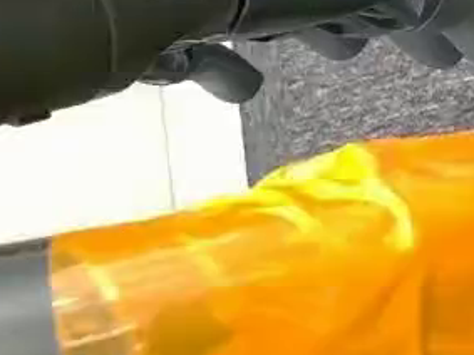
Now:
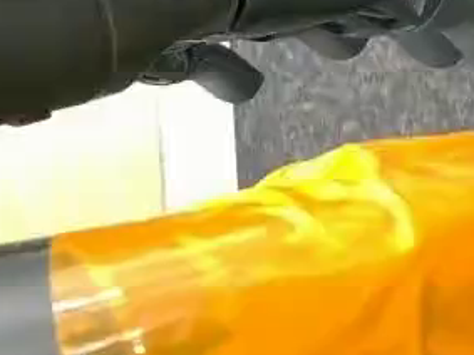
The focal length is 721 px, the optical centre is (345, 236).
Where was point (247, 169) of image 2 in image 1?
hidden
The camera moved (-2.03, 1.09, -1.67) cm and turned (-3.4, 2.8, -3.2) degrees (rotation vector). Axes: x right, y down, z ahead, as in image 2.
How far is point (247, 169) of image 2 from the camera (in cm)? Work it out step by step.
In image 1: hidden, so can't triangulate
Depth ≈ 92.2 cm
